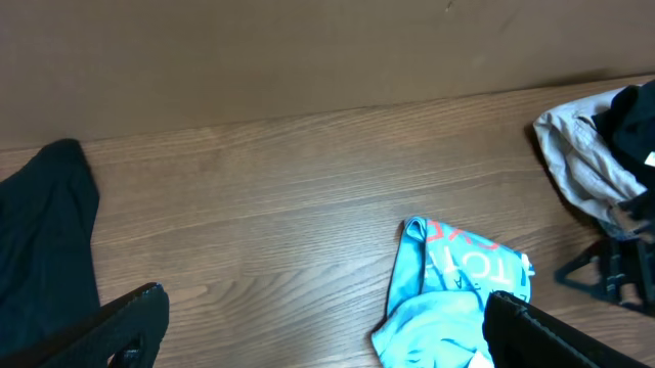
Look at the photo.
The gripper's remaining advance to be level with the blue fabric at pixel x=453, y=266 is 29.4 cm.
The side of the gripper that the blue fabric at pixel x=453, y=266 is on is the right.
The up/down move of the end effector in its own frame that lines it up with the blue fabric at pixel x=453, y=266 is 23.3 cm down.
